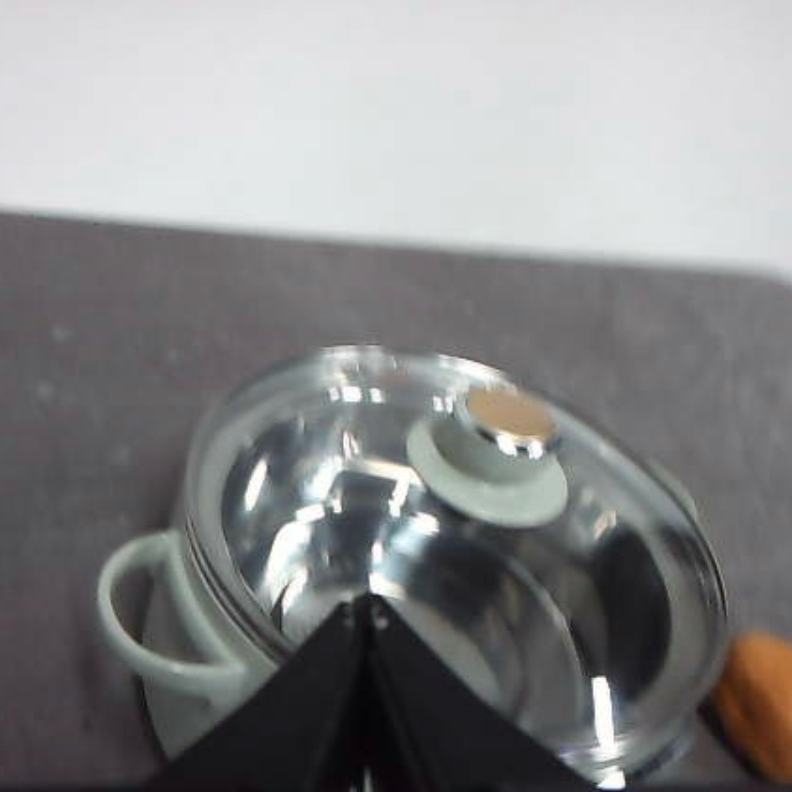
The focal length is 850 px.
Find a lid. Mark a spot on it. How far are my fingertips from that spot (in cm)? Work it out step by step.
Where the fingertips would meet: at (363, 624), depth ≈ 13.3 cm
Lid: at (426, 483), depth ≈ 33.8 cm
Forward = object depth − fingertip depth = 33.8 − 13.3 = 20.5 cm
Right of the fingertips ≈ 2.5 cm
Down from the fingertips ≈ -1.5 cm
Total distance = √(forward² + right² + down²) = √(20.5² + 2.5² + (-1.5)²) = 20.7 cm
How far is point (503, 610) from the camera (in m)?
0.461
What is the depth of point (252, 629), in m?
0.292
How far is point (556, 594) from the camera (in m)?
0.452
